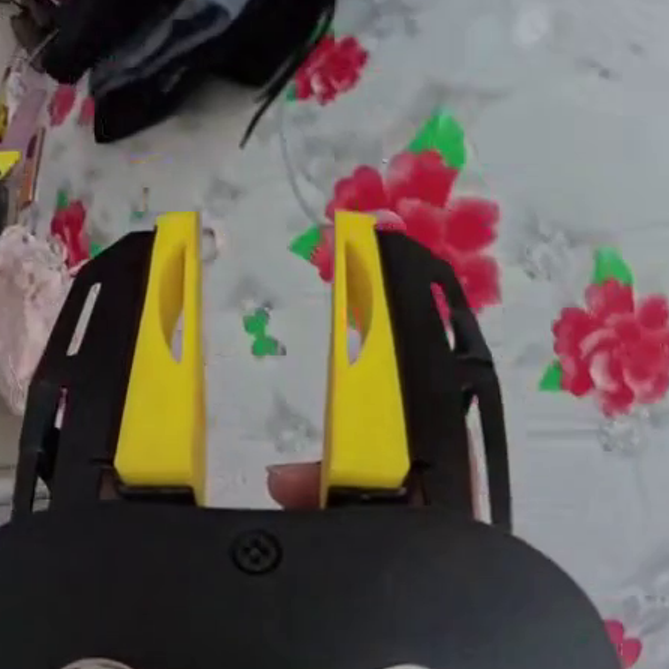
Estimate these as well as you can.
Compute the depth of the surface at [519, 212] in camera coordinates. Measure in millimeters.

283

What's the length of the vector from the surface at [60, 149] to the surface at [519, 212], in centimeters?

81.7

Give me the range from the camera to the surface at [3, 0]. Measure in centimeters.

65.6

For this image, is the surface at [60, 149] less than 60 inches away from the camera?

Yep

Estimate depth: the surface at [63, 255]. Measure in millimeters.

603

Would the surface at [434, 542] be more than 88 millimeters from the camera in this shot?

Nope

